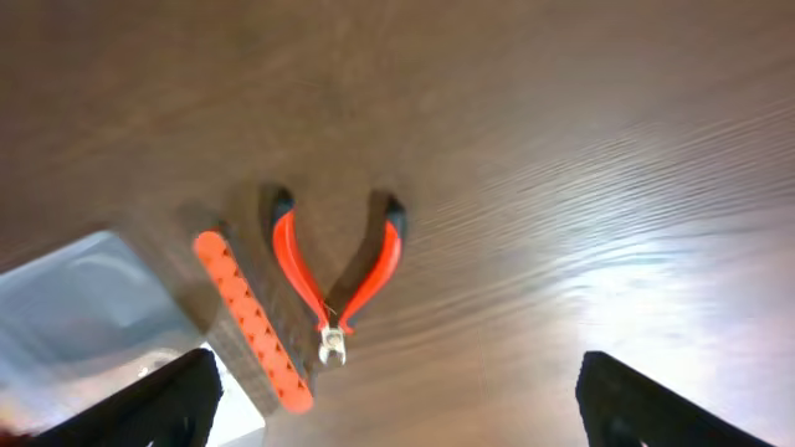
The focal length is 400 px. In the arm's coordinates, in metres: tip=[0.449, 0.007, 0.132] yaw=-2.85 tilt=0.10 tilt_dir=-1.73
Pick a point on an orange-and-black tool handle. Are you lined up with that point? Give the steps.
Orange-and-black tool handle: pixel (395, 224)
Where the gripper would land: (385, 205)
Gap right in the picture: about 0.005 m
Gap up in the picture: about -0.007 m
Picture right, in the arm's axes = (cos(yaw), sin(yaw)) = (cos(-2.85), sin(-2.85)) = (-0.958, -0.287)
Picture up, in the arm's axes = (-sin(yaw), cos(yaw)) = (0.287, -0.958)
Move = gap right * picture right + gap up * picture up = 0.005 * (-0.958, -0.287) + (-0.007) * (0.287, -0.958) = (-0.007, 0.005) m
Target = tip + move = (0.449, 0.007) + (-0.007, 0.005) = (0.442, 0.012) m
Distance to move = sqrt((-0.007)^2 + 0.005^2) = 0.009 m
Lined up (within 0.02 m)? 0.009 < 0.02, so yes
